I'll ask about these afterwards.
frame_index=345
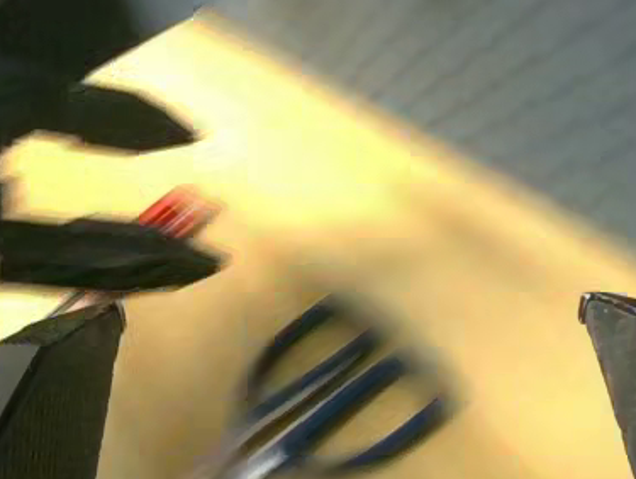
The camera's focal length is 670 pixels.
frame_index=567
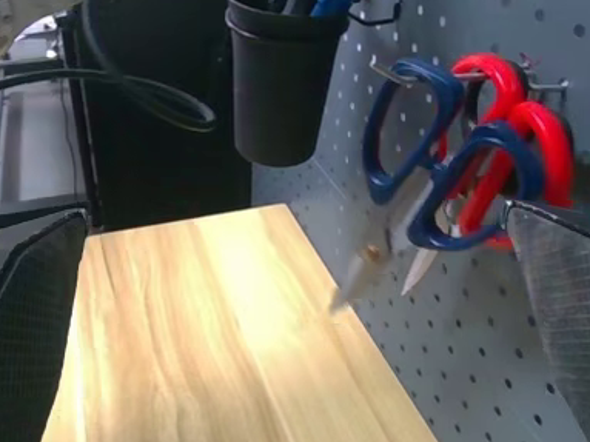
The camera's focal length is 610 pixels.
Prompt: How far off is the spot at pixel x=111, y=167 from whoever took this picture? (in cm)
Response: ~85.8 cm

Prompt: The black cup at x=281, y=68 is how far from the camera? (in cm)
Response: ~35.8 cm

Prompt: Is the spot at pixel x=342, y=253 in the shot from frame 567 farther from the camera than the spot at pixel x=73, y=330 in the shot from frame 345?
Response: yes

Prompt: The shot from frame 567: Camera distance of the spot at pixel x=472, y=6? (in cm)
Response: ~30.6 cm

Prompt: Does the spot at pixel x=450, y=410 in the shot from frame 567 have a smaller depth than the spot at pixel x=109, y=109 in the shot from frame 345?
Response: no

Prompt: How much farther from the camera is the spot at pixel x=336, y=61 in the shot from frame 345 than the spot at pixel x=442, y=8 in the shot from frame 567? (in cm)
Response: 10.8 cm

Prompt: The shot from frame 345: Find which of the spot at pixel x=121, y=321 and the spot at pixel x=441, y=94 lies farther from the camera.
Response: the spot at pixel x=441, y=94

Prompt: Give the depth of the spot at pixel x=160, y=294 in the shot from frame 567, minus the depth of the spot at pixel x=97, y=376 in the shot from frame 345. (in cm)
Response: 44.8 cm

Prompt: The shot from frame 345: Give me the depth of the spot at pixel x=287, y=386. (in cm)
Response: ~30.4 cm

